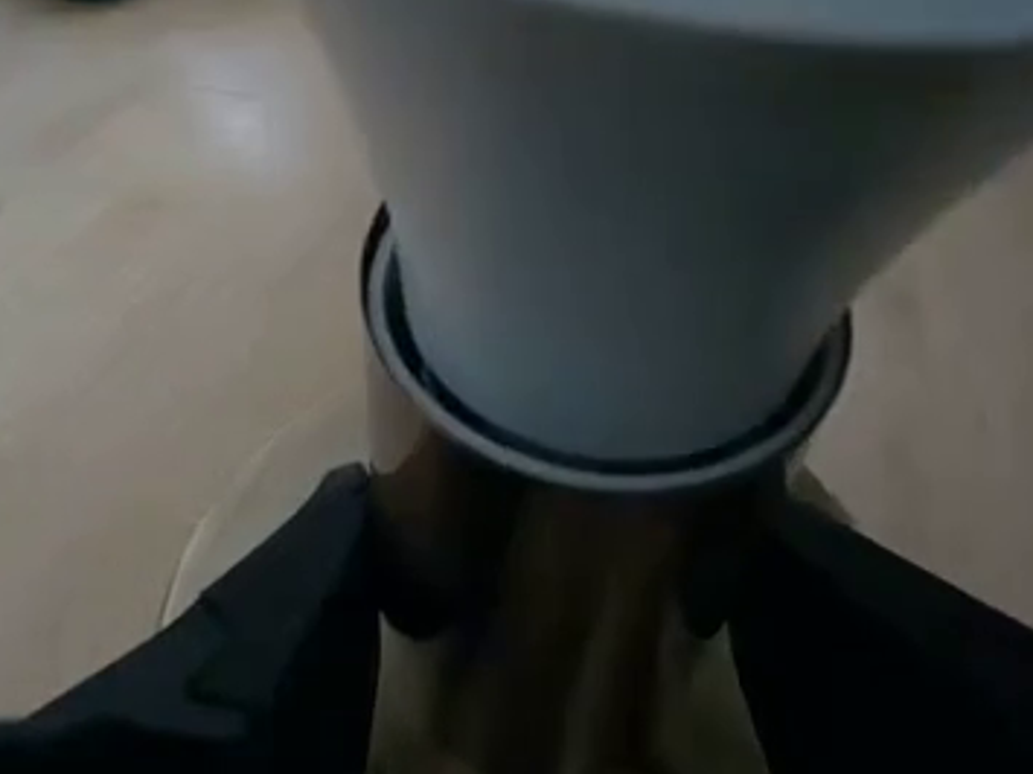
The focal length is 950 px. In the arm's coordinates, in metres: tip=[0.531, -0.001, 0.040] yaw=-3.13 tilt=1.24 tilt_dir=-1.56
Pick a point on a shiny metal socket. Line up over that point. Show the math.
Shiny metal socket: at (545, 612)
Where the gripper would land: (533, 706)
Offset right in the picture: about -0.003 m
Offset up in the picture: about -0.024 m (measured parallel to the ground, though from here the point appears above the landing spot)
Picture right, in the arm's axes = (cos(yaw), sin(yaw)) = (cos(-3.13), sin(-3.13)) = (-1.000, -0.012)
Picture up, in the arm's axes = (-sin(yaw), cos(yaw)) = (0.012, -1.000)
Move = offset right * picture right + offset up * picture up = -0.003 * (-1.000, -0.012) + (-0.024) * (0.012, -1.000) = (0.003, 0.024) m
Goal = tip + move = (0.531, -0.001) + (0.003, 0.024) = (0.534, 0.023) m
Distance to move = sqrt(0.003^2 + 0.024^2) = 0.024 m
Lined up to begin with (within 0.02 m)? 0.024 >= 0.02, so no
